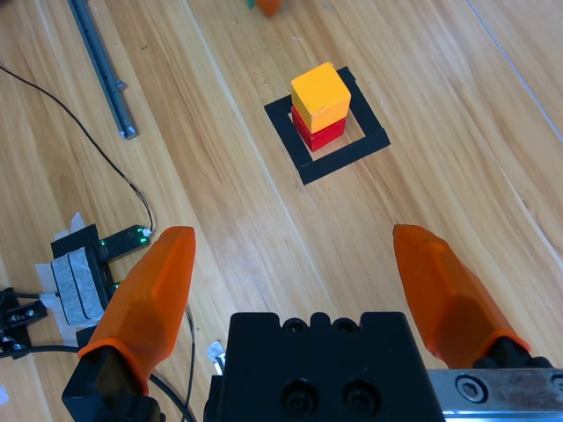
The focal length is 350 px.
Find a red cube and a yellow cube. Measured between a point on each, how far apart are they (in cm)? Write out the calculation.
Red cube: at (318, 140), depth: about 34.8 cm
Yellow cube: at (319, 92), depth: about 29.6 cm
Difference in the image plane: about 3.0 cm
Depth difference = 34.8 - 29.6 = 5.2 cm
Straight-line distance = sqrt(difference in the image plane^2 + depth difference^2) = sqrt(3.0^2 + 5.2^2) = 6.0 cm
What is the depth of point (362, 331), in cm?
7.8
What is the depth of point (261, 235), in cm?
36.4
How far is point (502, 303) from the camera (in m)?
0.332
